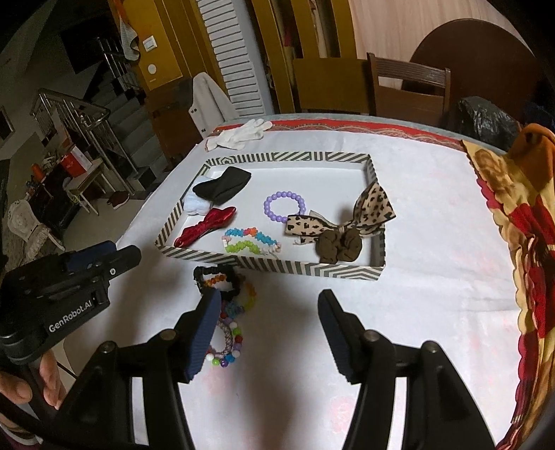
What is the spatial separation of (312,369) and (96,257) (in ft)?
0.817

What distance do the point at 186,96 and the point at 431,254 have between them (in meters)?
1.175

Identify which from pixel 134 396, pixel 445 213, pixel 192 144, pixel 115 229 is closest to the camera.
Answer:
pixel 134 396

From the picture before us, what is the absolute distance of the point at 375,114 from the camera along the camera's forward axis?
0.789 meters

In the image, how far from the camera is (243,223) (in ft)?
1.126

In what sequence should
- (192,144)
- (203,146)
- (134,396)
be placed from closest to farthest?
(134,396)
(203,146)
(192,144)

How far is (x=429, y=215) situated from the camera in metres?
0.291

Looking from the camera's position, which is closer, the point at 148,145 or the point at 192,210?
the point at 192,210

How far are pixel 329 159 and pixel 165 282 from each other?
35.4 cm

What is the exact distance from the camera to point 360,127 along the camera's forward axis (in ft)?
1.637

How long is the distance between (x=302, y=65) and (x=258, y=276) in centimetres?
97.6

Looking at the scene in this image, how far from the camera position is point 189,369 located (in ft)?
0.199

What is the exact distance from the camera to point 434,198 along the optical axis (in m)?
0.311

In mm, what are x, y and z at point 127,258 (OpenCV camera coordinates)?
(-118, 25, 140)

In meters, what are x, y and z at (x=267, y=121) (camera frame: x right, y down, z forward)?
(-0.025, -0.290, 0.555)

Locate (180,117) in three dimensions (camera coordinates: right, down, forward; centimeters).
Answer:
(-52.0, -59.5, 99.0)

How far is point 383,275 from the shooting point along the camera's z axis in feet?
0.812

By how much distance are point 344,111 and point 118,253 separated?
1.066m

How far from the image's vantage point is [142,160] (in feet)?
6.741

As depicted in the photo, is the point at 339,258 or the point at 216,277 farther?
the point at 216,277

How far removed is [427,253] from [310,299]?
181 mm

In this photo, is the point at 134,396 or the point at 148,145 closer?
the point at 134,396

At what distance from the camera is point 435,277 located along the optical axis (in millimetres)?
227
